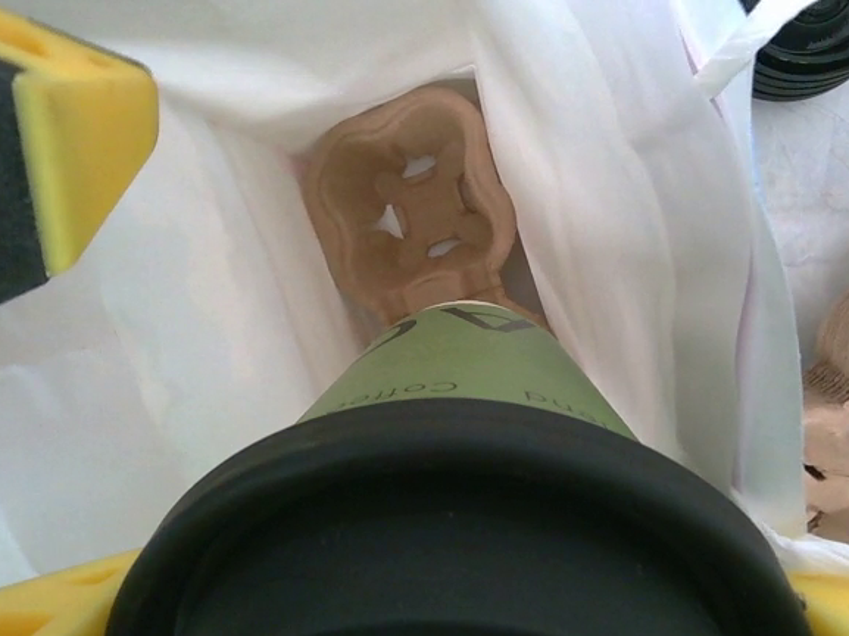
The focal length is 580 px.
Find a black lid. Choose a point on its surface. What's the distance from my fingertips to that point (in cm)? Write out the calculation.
Where the fingertips would meet: at (448, 573), depth ≈ 9.3 cm
Black lid: at (502, 552), depth ≈ 5.7 cm
Forward = object depth - fingertip depth = 5.7 - 9.3 = -3.6 cm
Right of the fingertips ≈ 0.5 cm
Down from the fingertips ≈ -1.6 cm
Straight-line distance = sqrt(forward^2 + right^2 + down^2) = sqrt((-3.6)^2 + 0.5^2 + (-1.6)^2) = 4.0 cm
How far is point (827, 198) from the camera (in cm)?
30.8
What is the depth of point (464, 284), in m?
0.311
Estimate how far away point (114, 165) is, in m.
0.104
